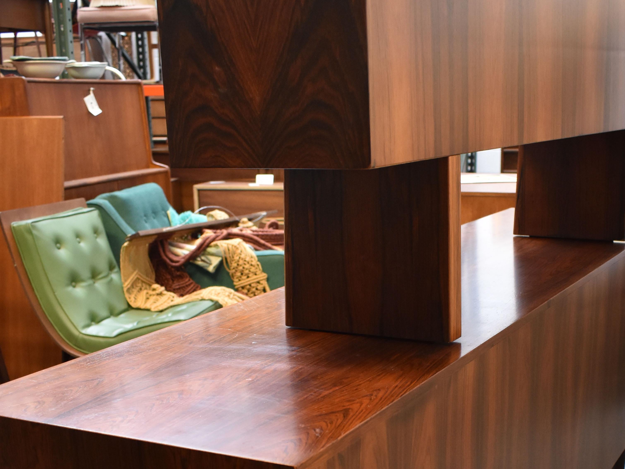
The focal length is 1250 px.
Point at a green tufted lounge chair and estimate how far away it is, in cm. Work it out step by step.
Position in the image: (154, 217)
Edges: (92, 199), (283, 283)
Apparent size = √((283 − 92)² + (283 − 199)²) = 209 px
Real size ≈ 71.1 cm
Distance from the camera = focal length × real size / apparent size = 1250 × 71.1 / 209 = 425.2 cm
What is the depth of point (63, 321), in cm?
357.0
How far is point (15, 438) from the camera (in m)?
1.503
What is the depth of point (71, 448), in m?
1.471
